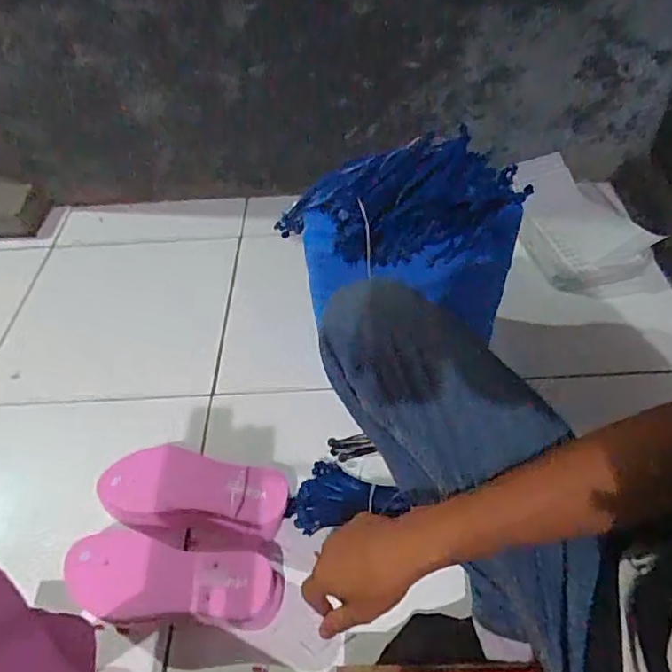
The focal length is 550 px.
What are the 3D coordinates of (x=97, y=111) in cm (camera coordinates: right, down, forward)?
(-43.4, -41.1, 100.7)

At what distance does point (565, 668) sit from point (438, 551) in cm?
12.3

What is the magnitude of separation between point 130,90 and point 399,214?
0.581 meters

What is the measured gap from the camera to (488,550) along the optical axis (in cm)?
43.3

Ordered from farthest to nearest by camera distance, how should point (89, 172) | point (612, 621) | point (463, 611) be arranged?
1. point (89, 172)
2. point (463, 611)
3. point (612, 621)

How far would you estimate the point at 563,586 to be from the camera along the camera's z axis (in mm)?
444

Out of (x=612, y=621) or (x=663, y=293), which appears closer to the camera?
(x=612, y=621)

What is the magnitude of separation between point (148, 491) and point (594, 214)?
889 mm

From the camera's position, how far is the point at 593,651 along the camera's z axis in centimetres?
40.7

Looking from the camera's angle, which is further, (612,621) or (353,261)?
(353,261)

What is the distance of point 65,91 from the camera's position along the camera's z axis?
3.189 ft

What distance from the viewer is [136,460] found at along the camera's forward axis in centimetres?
73.8

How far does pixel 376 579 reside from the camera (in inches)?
17.80

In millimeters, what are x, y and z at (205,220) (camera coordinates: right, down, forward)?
(-276, -246, 1167)

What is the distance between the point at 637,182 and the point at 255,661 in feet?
3.281

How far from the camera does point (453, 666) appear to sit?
1.795ft

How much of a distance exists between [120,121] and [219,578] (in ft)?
2.695

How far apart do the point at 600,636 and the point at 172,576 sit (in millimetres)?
450

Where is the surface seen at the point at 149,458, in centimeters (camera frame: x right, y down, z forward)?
(-24.3, 15.9, 72.8)

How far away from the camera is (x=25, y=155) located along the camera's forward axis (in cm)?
115.9

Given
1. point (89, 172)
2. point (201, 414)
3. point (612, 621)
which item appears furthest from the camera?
point (89, 172)

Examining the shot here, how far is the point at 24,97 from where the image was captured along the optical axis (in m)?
1.009

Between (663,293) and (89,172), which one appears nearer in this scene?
(663,293)
